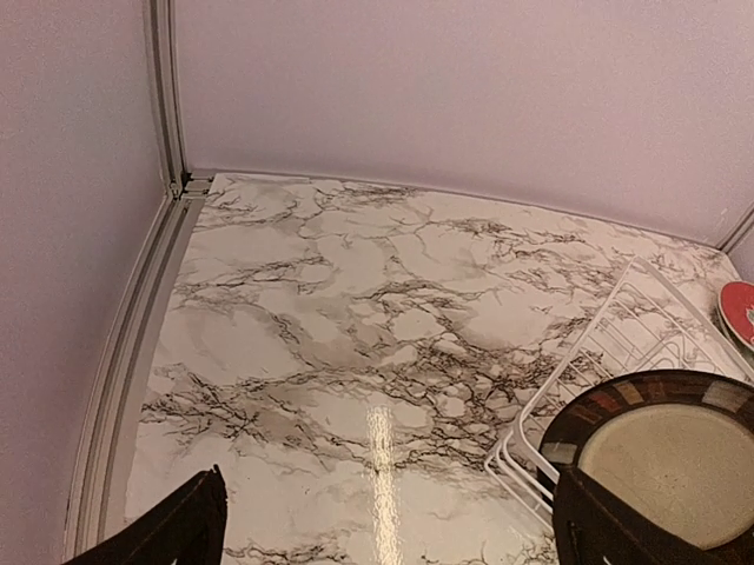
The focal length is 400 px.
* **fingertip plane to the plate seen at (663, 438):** 9cm
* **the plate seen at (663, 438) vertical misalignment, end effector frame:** down by 9cm
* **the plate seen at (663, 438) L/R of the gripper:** right
